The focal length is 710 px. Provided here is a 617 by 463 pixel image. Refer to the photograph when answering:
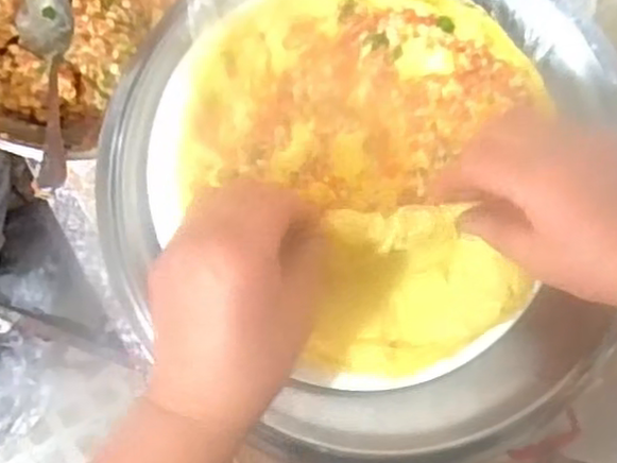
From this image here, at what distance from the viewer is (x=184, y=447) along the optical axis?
298mm

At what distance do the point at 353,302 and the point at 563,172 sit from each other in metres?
0.138

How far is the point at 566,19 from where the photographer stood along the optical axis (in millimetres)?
424

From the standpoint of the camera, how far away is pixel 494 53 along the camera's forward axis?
1.368ft

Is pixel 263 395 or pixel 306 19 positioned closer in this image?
pixel 263 395

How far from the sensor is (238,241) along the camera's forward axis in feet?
1.035

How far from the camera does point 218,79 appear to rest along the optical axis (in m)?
0.407

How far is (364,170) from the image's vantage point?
0.416 meters

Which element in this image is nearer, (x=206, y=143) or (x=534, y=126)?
(x=534, y=126)

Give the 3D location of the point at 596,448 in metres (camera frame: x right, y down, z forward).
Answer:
(0.437, 0.327, 1.002)

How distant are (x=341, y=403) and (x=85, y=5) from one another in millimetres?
314

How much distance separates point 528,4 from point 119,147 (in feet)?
0.823

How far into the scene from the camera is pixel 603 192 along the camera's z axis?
0.318m

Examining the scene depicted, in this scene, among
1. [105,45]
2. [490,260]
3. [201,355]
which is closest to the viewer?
[201,355]

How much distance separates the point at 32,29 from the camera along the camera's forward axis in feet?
1.687

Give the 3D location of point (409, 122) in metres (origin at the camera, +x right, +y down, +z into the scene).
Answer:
(0.060, -0.062, 0.422)

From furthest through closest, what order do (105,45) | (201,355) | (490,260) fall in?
(105,45)
(490,260)
(201,355)

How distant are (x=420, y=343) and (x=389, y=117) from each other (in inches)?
5.22

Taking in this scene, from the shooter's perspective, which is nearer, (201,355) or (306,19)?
(201,355)

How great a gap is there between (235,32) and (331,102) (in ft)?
0.209

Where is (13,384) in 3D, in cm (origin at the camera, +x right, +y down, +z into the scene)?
(-47.2, 25.2, 116.2)

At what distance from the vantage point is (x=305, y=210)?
0.347 metres

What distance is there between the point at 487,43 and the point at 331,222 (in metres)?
0.143
